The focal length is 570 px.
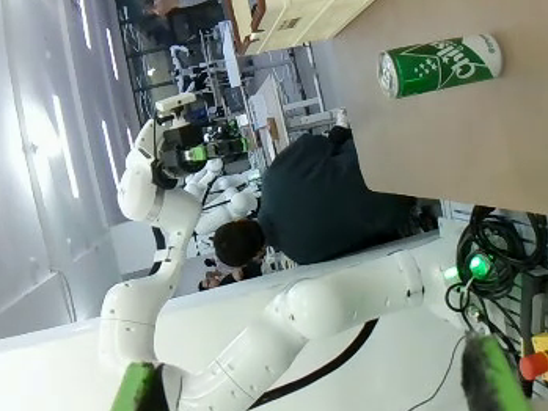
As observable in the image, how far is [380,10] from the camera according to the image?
87.5 cm

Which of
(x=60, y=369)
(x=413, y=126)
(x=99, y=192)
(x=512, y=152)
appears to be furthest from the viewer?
(x=99, y=192)

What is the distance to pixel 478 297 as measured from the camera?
0.972 metres

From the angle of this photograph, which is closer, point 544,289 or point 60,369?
point 544,289

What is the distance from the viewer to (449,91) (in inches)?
28.41

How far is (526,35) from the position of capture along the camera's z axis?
517 mm

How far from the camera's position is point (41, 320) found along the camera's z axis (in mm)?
3753

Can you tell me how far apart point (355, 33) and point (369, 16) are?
0.350 ft

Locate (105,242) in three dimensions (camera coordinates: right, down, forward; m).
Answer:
(-1.764, 0.382, 5.729)

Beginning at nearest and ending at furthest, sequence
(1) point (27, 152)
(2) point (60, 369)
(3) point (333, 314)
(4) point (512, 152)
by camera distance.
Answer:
(4) point (512, 152), (3) point (333, 314), (2) point (60, 369), (1) point (27, 152)

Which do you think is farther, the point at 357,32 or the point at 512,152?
the point at 357,32

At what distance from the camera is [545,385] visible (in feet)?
2.844

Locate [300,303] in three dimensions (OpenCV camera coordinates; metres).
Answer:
(0.046, 0.173, 0.985)

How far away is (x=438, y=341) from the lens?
1893mm

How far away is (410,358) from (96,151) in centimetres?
469.7

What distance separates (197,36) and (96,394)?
15.606 ft

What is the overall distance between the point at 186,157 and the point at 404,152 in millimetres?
389

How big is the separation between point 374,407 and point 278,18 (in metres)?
1.501

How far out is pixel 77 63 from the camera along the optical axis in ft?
17.853

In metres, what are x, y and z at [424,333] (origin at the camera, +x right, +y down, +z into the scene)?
(0.522, 0.449, 1.886)

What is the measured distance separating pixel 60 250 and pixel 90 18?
8.984 ft

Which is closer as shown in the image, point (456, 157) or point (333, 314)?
point (456, 157)

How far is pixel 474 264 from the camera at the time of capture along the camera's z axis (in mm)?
981
